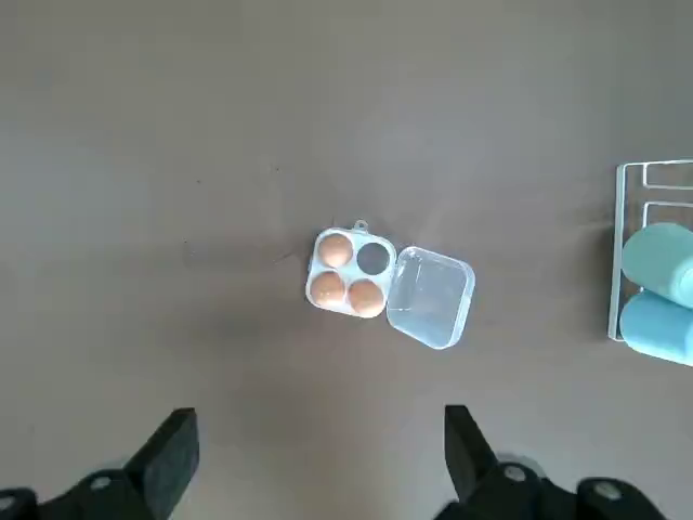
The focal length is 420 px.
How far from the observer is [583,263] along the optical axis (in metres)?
0.540

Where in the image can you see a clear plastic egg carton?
(351, 271)

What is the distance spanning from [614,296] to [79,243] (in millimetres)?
711

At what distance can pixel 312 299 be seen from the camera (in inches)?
19.58

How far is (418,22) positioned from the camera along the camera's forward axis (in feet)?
1.651

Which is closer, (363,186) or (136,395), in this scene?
(363,186)

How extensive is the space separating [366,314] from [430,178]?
0.191 m

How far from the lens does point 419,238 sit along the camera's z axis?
21.33 inches

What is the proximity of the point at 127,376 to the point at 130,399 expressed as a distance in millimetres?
34

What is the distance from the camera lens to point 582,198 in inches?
20.80

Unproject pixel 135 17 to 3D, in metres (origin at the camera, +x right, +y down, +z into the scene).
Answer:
(-0.262, -0.301, 0.513)

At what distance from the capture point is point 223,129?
53.0cm

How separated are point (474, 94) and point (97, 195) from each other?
1.642 ft

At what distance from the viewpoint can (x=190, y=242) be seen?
55.3 centimetres

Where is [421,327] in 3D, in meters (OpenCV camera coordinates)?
(0.086, 0.077, 0.488)

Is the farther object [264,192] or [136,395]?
[136,395]

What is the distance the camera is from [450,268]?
469 mm
